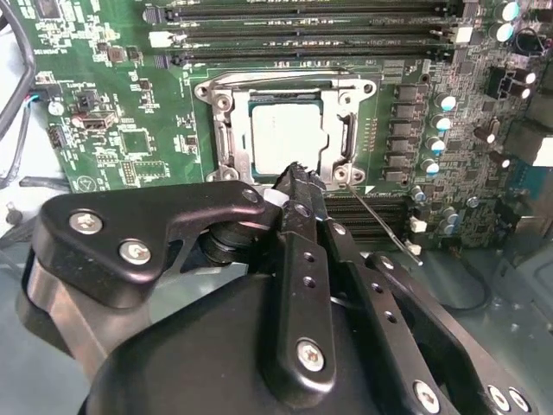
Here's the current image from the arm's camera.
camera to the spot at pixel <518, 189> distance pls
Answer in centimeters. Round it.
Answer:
23 centimeters.
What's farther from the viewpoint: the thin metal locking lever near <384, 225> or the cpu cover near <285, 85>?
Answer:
The thin metal locking lever is further.
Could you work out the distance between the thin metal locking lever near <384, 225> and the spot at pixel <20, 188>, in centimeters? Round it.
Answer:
They're about 26 centimeters apart.
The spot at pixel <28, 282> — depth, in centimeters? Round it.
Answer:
Approximately 7 centimeters.
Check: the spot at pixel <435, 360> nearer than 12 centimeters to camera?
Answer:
yes
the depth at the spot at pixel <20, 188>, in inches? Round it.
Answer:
10 inches, roughly.
